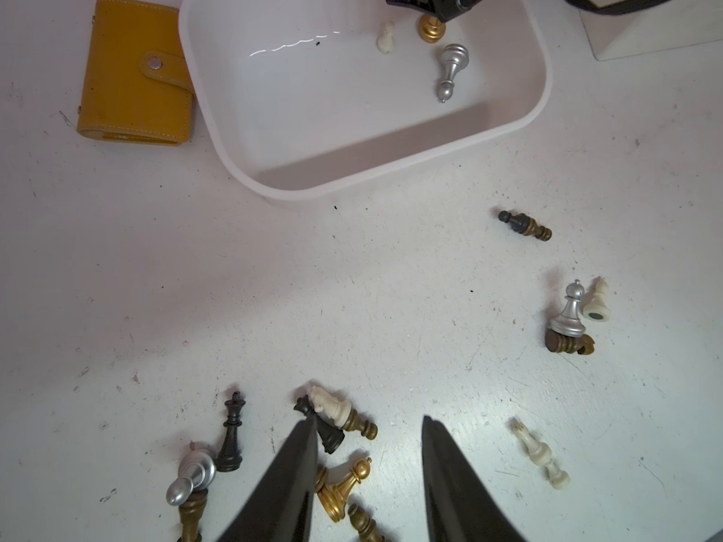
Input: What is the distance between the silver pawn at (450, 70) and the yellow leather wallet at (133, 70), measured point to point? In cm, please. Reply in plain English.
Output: A straight line from the silver pawn at (450, 70) to the yellow leather wallet at (133, 70) would be 26.2 cm long.
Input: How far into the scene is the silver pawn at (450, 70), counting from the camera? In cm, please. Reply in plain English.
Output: The camera is separated from the silver pawn at (450, 70) by 27.4 cm.
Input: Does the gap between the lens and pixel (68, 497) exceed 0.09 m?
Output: yes
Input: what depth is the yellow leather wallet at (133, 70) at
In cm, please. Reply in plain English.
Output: Relative to the camera, the yellow leather wallet at (133, 70) sits at a depth of 23.3 cm.
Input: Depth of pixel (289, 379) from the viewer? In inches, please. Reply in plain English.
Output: The depth of pixel (289, 379) is 9.2 in.
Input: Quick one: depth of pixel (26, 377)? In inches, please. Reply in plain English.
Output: Pixel (26, 377) has a depth from the camera of 8.6 in.
